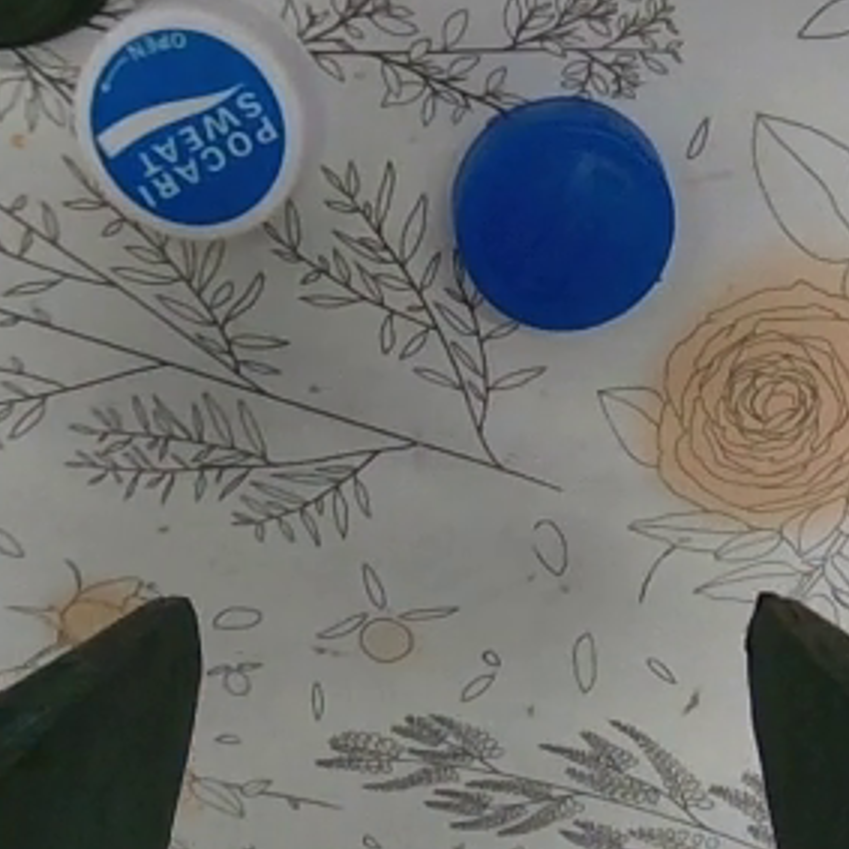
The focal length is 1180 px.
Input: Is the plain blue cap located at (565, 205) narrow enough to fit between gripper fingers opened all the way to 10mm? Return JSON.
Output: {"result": false}
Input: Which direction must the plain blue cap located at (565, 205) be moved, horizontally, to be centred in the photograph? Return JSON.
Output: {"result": "left"}
